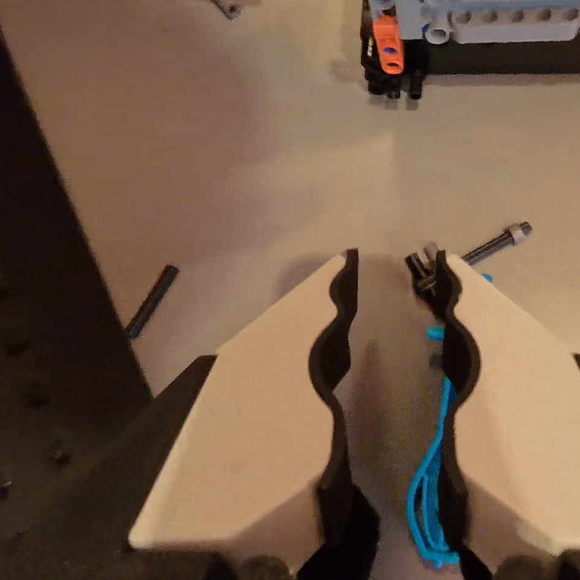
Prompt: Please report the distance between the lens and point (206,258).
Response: Roughly 8.1 in.

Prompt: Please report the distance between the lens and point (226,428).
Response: Roughly 3.2 in.

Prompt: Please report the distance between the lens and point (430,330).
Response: Roughly 6.3 in.

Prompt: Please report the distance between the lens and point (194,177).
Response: Roughly 8.4 in.

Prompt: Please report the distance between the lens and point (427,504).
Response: Roughly 6.2 in.

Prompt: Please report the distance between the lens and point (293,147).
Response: Roughly 8.0 in.

